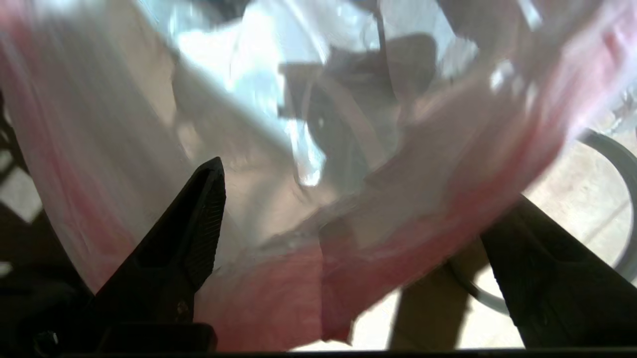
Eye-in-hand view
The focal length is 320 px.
Range to pixel (x=488, y=287)?
A) 29.7cm
B) 41.6cm
B) 41.6cm
How far does the camera sit from pixel (x=395, y=308)?
A) 45.2cm
B) 24.0cm
A) 45.2cm
Along the viewing direction, how far away is pixel (x=468, y=273)?
A) 24.4cm
B) 14.1cm
C) 42.2cm
C) 42.2cm
Estimate how far from the lens pixel (x=598, y=144) is.
A) 53.5cm
B) 35.9cm
C) 24.1cm
B) 35.9cm
What's the length of the vector from pixel (x=594, y=238) to pixel (x=598, y=144)?
A) 11.3cm
B) 17.2cm
A) 11.3cm
How far away from the viewer does pixel (x=594, y=238) sit?
A) 56.6cm
B) 38.0cm
C) 84.2cm
B) 38.0cm
